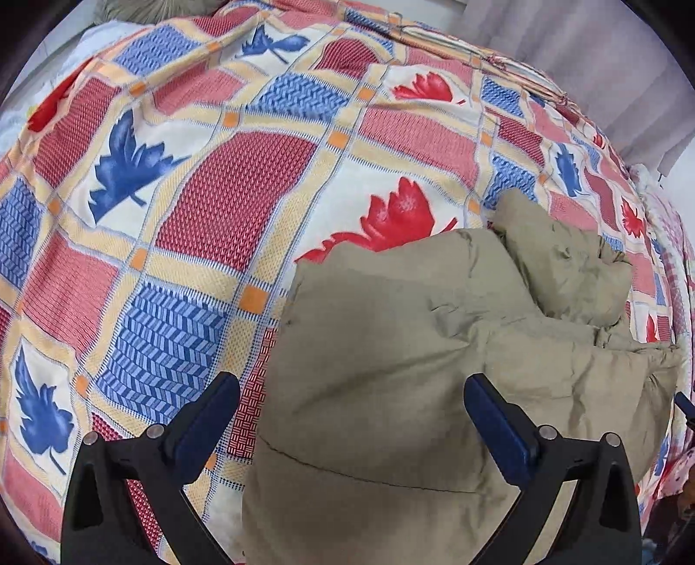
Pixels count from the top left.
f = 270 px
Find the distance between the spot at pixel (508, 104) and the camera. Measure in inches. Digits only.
13.2
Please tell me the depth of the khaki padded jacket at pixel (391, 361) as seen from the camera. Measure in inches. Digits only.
4.6
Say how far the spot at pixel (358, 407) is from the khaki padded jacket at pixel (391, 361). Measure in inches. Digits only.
1.0
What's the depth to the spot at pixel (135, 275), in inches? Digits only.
6.4
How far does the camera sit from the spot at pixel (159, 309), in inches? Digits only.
6.1
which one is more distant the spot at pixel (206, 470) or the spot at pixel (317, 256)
spot at pixel (317, 256)
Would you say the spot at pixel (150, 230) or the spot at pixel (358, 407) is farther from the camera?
spot at pixel (150, 230)
